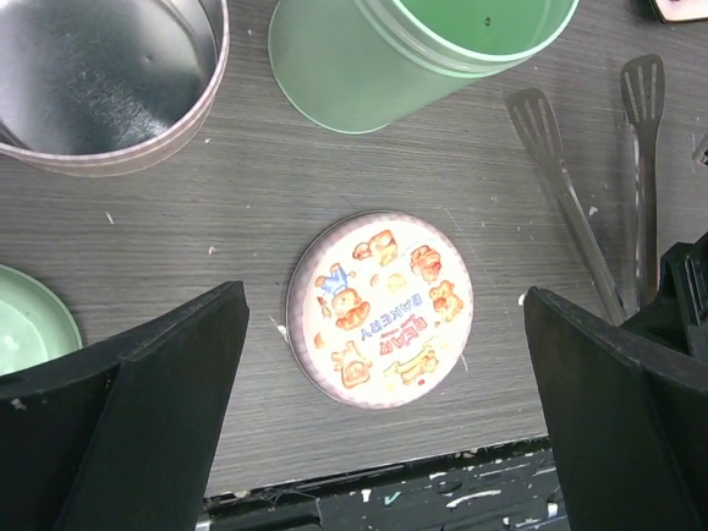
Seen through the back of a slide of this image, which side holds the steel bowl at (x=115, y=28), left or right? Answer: right
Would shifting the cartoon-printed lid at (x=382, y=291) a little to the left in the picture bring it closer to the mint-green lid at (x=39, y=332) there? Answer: yes
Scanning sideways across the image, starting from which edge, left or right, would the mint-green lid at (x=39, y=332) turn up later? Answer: right
